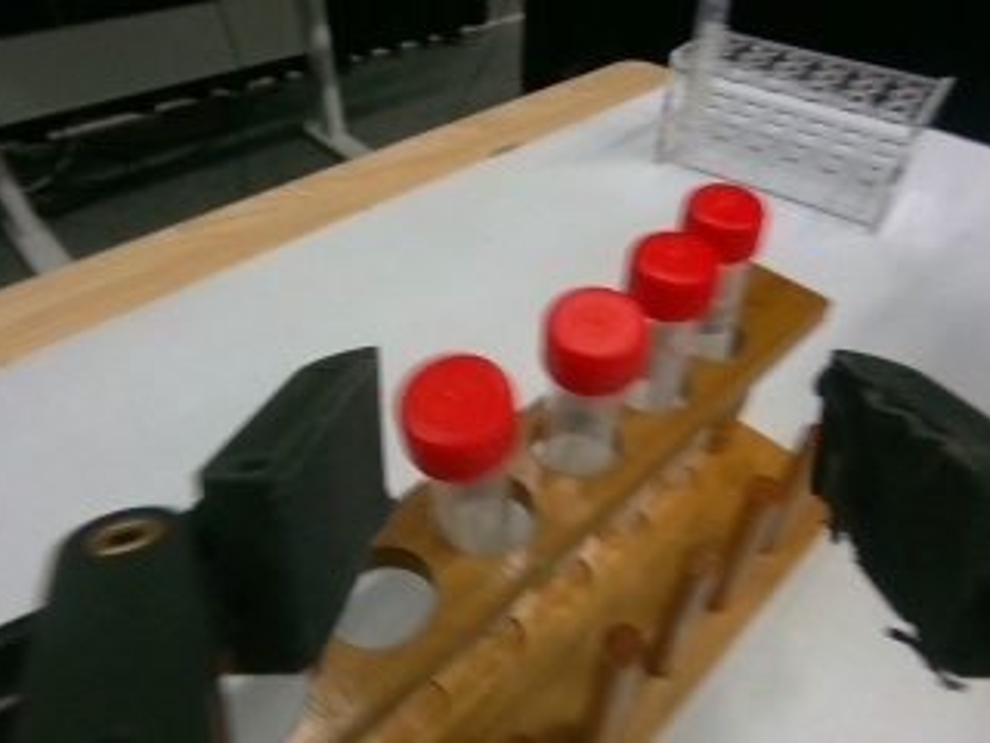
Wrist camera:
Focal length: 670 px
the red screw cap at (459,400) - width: 2 cm
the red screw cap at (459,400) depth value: 12 cm
